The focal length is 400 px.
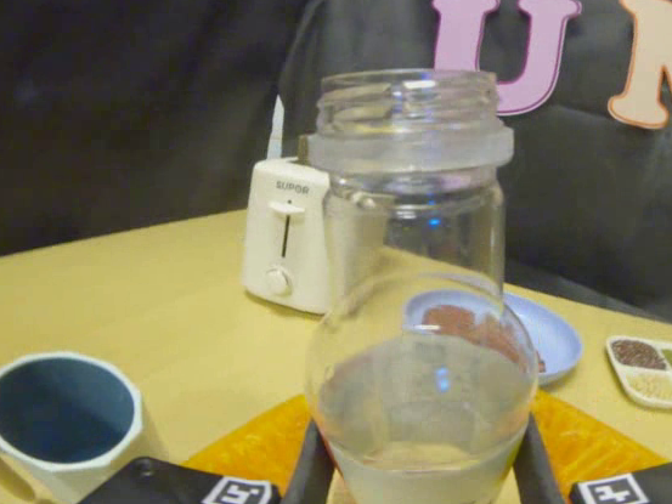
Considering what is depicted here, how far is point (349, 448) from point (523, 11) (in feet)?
2.891

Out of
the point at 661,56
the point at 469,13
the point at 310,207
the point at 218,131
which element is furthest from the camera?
the point at 218,131

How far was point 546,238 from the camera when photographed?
676 millimetres

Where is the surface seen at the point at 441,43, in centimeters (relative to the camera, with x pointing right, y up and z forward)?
(20.4, 51.8, 72.8)

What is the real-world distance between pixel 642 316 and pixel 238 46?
1076mm

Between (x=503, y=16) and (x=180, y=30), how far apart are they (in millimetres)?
664

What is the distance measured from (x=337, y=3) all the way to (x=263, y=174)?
789 millimetres

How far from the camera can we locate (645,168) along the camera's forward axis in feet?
1.744

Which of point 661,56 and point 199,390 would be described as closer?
point 199,390

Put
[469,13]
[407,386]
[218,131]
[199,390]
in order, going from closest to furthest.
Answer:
[407,386] → [199,390] → [469,13] → [218,131]

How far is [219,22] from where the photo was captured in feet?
2.307

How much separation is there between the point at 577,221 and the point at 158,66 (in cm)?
87.1

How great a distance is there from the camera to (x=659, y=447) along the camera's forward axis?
0.214m

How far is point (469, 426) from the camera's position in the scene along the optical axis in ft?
0.275

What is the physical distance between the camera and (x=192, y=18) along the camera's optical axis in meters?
0.644

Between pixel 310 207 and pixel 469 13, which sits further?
pixel 469 13

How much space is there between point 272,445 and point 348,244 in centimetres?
7.6

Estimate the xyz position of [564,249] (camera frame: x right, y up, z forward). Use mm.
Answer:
(423, 2, 657)

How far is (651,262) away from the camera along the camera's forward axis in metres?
0.554

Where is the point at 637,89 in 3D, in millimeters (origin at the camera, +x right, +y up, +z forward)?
(525, 342, 508)

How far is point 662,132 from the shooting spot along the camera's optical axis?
49.8 cm

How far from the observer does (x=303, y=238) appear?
412 millimetres

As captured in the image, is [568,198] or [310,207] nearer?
[310,207]
